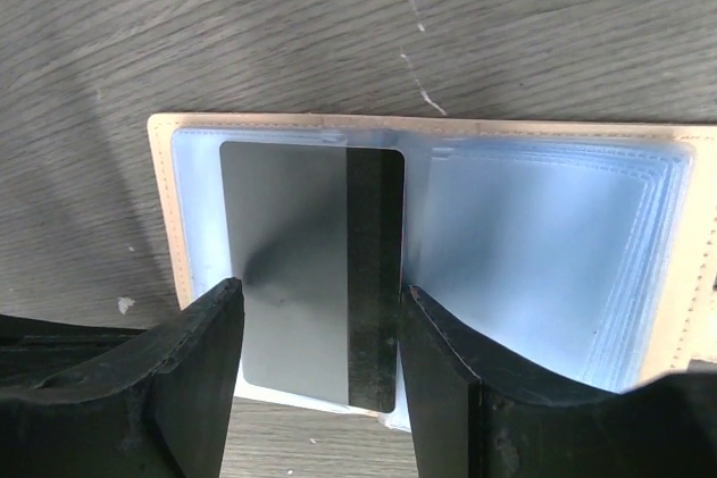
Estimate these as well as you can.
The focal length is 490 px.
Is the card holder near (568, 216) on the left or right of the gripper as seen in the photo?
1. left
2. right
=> 2
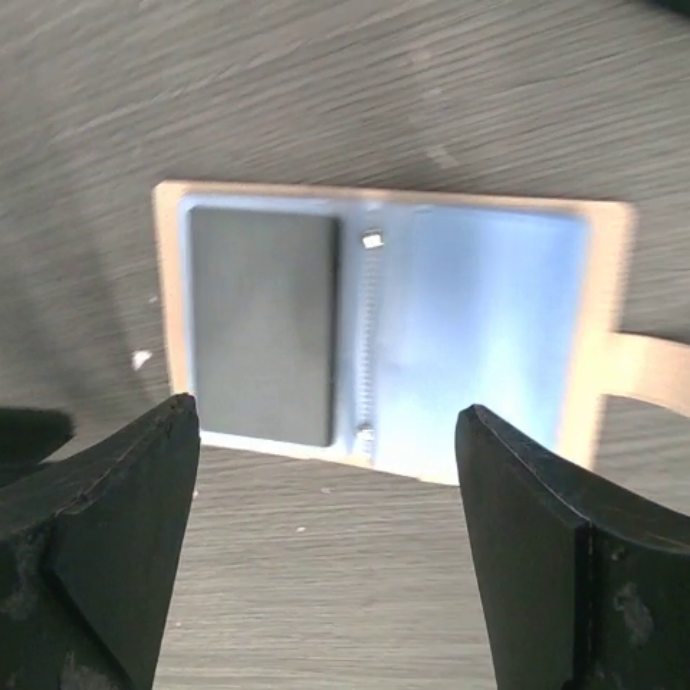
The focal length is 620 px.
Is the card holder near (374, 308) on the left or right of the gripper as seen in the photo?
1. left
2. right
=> 2
